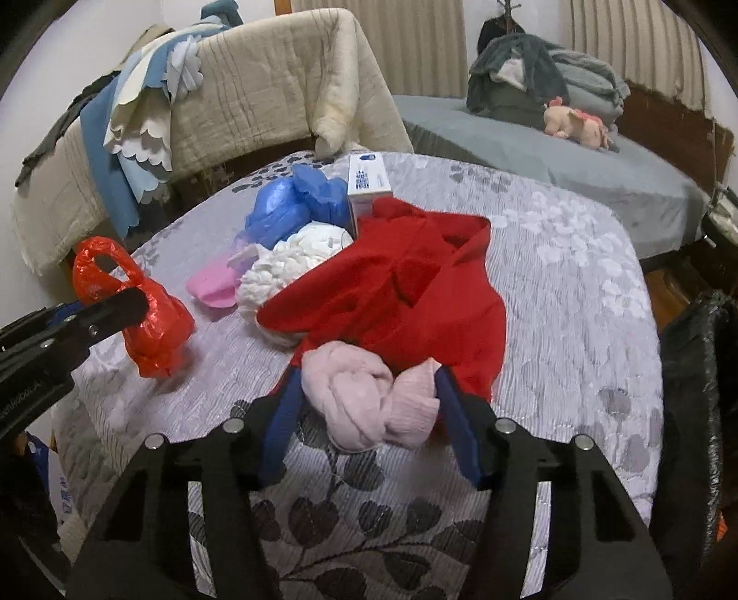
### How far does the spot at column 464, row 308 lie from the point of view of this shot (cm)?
It's about 13.2 centimeters away.

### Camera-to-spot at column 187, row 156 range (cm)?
Approximately 41.2 centimeters.

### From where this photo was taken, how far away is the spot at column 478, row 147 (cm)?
I'd say 64.5 centimeters.

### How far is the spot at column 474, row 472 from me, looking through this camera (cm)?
Approximately 6.4 centimeters.

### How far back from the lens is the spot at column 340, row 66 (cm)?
Roughly 34.0 centimeters from the viewpoint.

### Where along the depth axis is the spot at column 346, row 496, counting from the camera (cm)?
Around 10.2 centimeters.

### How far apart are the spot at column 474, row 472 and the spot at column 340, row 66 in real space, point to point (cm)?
Roughly 51.7 centimeters.

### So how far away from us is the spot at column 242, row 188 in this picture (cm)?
The spot at column 242, row 188 sits about 37.1 centimeters away.

